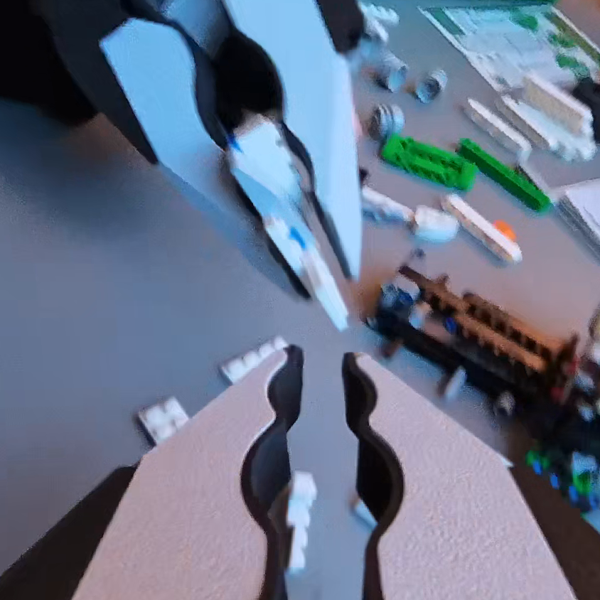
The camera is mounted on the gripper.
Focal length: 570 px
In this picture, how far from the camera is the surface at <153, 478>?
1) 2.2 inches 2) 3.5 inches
2) 3.5 inches
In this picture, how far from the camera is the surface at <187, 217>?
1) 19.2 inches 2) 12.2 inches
2) 12.2 inches
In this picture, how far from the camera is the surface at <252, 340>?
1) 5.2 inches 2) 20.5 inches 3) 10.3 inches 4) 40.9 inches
3) 10.3 inches
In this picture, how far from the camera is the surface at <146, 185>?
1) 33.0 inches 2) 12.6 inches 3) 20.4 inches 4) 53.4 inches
2) 12.6 inches
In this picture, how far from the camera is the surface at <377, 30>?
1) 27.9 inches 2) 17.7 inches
2) 17.7 inches
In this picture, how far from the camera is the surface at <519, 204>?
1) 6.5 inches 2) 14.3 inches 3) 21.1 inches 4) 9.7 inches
2) 14.3 inches
